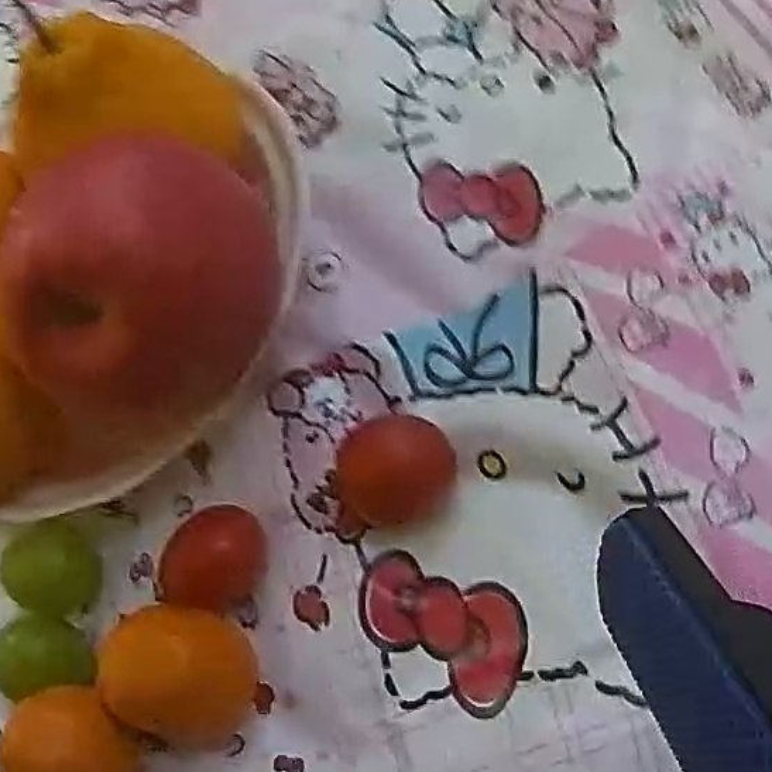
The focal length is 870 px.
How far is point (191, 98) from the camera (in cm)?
29.3
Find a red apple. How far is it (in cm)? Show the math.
Location: (137, 270)
Edge pixels: (110, 138), (166, 413)
Size in the image = sqrt((166 - 110)^2 + (413 - 138)^2) = 281 px
Actual size ≈ 7.8 cm
Distance = focal length * actual size / size in the image = 870 * 7.8 / 281 = 24.1 cm
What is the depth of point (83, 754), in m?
0.217
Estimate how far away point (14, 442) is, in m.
0.264
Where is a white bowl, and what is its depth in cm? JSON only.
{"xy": [270, 130], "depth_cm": 31.8}
